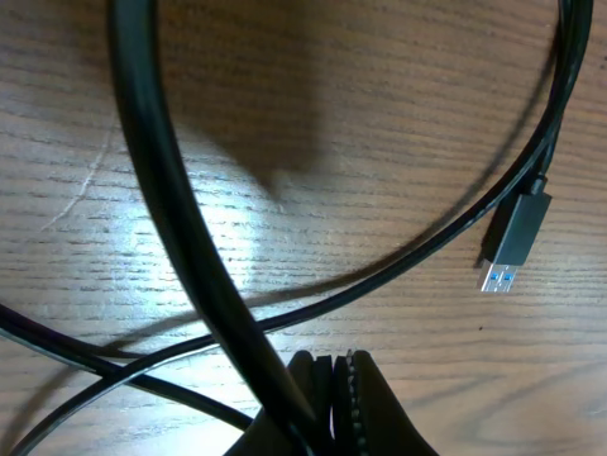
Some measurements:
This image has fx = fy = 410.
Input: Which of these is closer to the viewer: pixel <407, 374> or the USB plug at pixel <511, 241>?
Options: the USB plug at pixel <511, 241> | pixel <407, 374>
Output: the USB plug at pixel <511, 241>
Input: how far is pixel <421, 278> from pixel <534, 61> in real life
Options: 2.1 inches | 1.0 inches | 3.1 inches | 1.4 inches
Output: 3.1 inches
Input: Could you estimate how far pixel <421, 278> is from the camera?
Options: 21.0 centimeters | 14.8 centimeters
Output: 14.8 centimeters
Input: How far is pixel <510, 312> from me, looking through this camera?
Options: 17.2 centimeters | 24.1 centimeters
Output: 17.2 centimeters
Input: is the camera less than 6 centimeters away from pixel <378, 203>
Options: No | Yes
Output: No
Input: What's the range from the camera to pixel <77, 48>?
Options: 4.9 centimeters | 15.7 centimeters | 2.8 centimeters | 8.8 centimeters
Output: 8.8 centimeters
